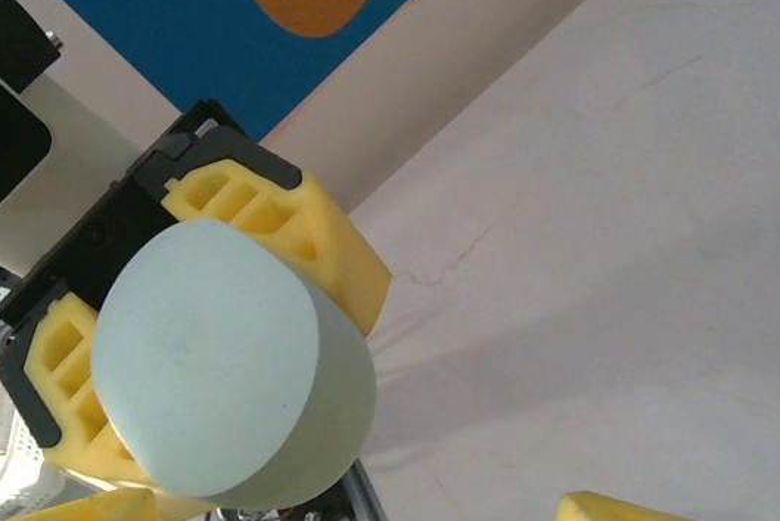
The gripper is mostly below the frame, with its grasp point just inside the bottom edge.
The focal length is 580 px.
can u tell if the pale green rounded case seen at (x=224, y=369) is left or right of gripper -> Left!
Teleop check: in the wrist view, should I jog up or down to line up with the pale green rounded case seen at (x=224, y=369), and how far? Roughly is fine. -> About 0.02 m up.
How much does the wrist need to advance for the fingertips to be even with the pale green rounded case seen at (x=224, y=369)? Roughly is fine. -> 0.01 m along the approach axis.
